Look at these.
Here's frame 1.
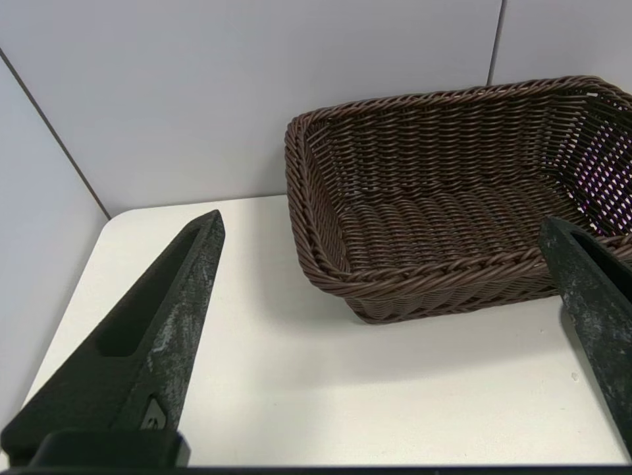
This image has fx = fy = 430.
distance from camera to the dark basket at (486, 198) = 406 mm
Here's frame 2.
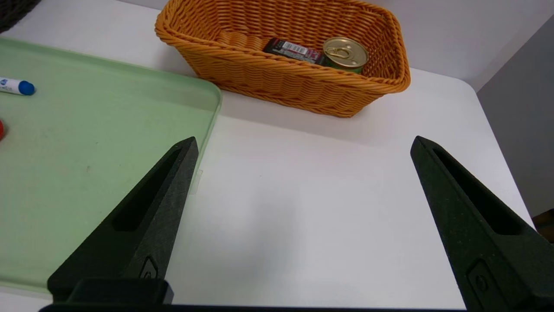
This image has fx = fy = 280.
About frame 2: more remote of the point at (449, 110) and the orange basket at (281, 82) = the point at (449, 110)
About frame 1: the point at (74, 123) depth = 401 mm
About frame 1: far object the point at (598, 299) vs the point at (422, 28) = the point at (422, 28)
